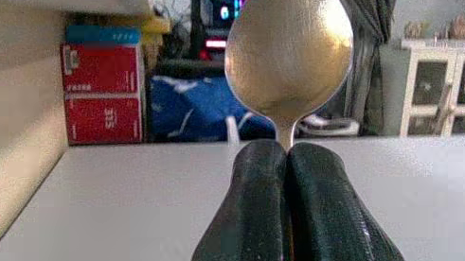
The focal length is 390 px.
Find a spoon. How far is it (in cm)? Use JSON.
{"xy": [290, 39], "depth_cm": 12.8}
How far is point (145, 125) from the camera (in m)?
0.86
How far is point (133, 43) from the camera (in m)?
0.83
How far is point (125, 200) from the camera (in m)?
0.55
